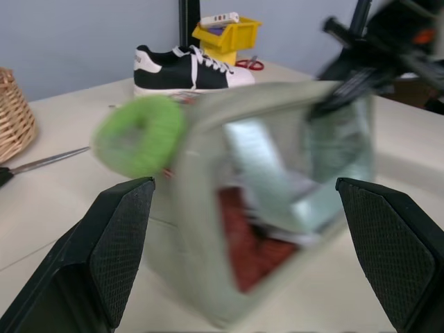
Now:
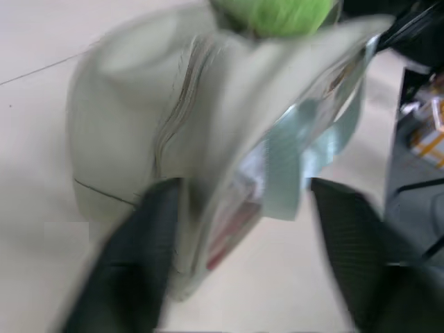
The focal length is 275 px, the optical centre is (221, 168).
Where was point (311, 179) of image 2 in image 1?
on the gripper
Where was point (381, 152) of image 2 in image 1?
out of view
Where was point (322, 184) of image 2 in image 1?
on the gripper
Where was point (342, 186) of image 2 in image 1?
on the gripper
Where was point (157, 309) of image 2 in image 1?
on the gripper
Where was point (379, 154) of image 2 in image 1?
out of view
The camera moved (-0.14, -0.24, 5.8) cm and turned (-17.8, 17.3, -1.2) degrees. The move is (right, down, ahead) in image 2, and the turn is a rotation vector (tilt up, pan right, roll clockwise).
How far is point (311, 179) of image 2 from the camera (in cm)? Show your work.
Match in image 1: it moves with the camera, so can't triangulate
Depth by eye ~ 11.4 cm
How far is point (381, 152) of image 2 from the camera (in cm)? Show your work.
Match in image 1: out of view, so can't triangulate
Depth by eye ~ 37.4 cm
